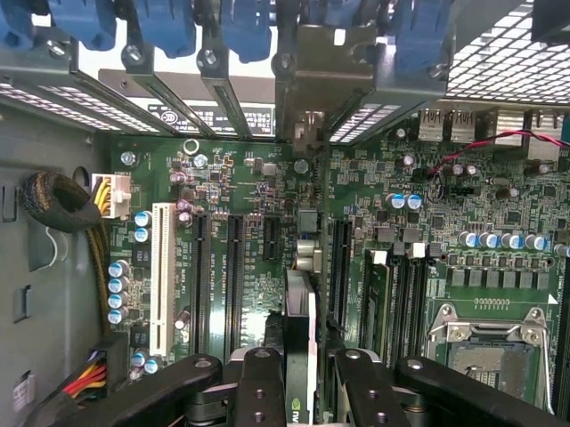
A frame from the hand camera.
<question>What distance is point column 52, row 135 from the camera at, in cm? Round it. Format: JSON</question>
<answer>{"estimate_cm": 16}</answer>
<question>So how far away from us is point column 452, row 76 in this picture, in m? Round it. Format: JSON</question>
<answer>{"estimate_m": 0.14}</answer>
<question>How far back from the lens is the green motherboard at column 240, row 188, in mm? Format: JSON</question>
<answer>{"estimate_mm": 205}</answer>
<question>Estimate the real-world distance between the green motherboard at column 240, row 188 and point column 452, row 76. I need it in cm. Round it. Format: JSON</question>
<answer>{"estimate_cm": 12}</answer>
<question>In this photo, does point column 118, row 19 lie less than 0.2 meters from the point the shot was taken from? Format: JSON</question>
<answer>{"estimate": true}</answer>
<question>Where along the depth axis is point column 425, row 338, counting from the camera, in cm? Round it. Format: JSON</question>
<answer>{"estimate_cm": 21}</answer>
